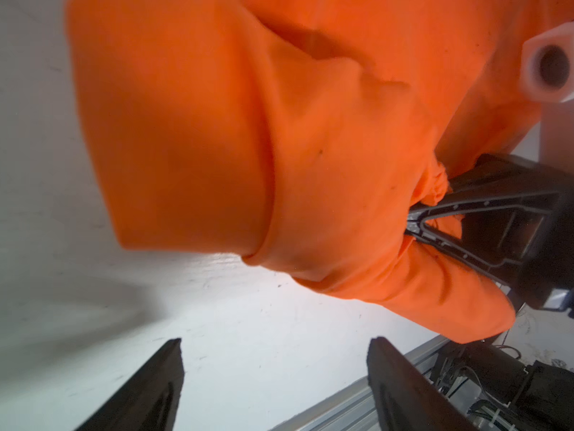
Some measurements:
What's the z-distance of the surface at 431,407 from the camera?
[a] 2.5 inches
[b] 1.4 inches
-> a
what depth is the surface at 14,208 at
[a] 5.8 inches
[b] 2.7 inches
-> b
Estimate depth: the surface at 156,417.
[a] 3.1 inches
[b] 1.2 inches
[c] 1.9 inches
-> a
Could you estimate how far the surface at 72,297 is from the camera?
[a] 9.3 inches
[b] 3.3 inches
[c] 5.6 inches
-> b
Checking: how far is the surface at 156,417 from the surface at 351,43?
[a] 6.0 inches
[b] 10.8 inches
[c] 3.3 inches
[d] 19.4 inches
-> a
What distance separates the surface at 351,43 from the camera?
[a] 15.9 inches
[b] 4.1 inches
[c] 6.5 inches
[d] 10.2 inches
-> b
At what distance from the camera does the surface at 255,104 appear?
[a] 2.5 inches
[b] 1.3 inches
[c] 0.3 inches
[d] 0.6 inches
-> a
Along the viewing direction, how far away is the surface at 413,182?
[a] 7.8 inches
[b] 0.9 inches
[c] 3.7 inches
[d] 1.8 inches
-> c
